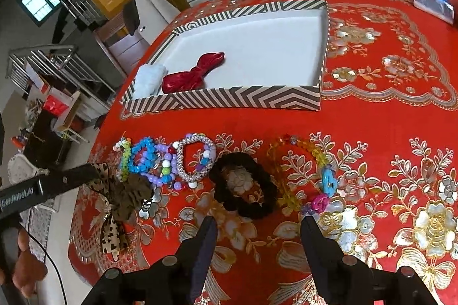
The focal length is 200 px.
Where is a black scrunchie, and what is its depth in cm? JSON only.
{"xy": [256, 210], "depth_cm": 17.3}
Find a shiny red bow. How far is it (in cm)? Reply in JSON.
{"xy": [186, 80], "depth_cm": 25.7}
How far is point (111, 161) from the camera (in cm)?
28.6
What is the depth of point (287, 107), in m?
0.205
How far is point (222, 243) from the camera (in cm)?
17.6
